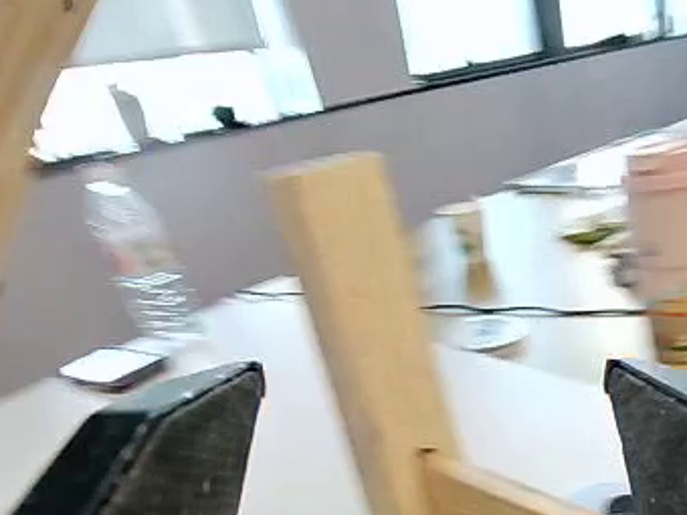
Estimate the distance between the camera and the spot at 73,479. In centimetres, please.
6.3 centimeters

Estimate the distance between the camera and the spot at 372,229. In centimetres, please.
18.1 centimeters

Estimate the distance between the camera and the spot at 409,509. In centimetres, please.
17.5 centimeters

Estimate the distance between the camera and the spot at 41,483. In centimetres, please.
6.3 centimeters

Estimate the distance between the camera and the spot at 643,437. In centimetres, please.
7.9 centimeters

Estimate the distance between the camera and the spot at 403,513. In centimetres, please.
17.5 centimeters

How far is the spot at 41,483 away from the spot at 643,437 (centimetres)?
7.4 centimeters

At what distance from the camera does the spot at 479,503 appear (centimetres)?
16.1 centimeters

